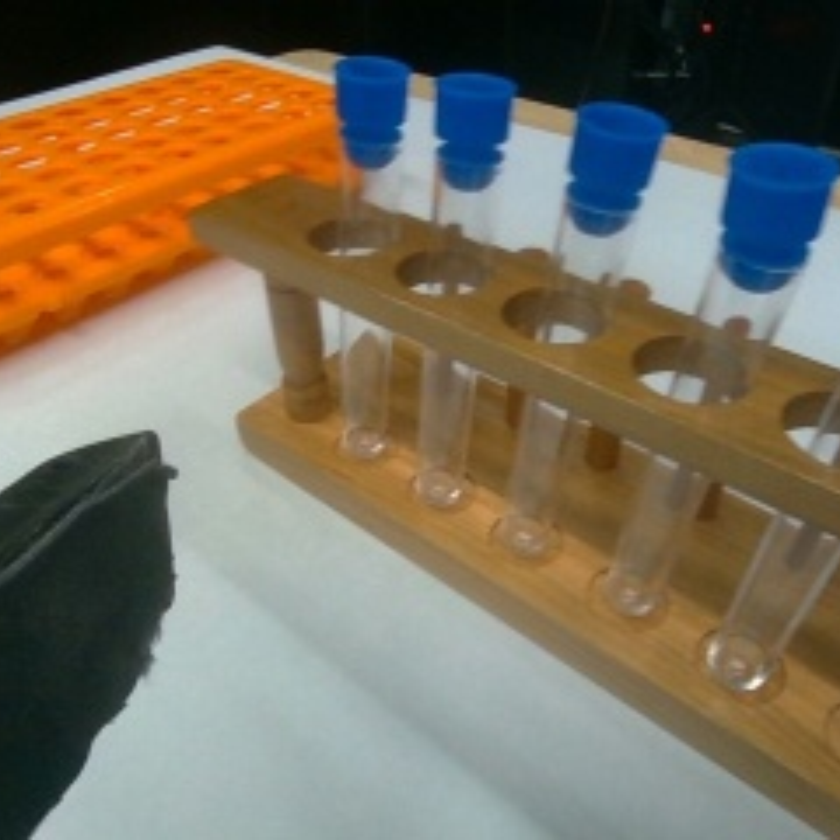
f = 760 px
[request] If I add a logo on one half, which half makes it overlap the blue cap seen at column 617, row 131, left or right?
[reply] Right.
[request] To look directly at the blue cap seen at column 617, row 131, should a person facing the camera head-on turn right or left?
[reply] Left.
